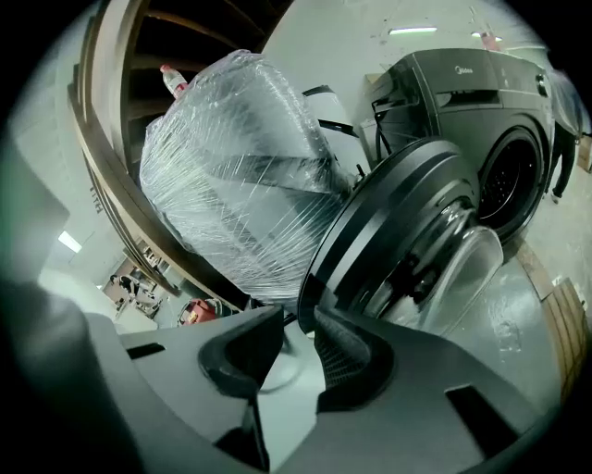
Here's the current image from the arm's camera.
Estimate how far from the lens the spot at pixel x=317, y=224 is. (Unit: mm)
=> 376mm
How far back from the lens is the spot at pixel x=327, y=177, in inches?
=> 13.6in
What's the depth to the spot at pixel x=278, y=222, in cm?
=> 37.0cm
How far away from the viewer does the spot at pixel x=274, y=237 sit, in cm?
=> 39.8cm
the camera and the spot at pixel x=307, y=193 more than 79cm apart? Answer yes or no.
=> no
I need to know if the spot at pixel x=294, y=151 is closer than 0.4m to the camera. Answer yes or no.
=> yes
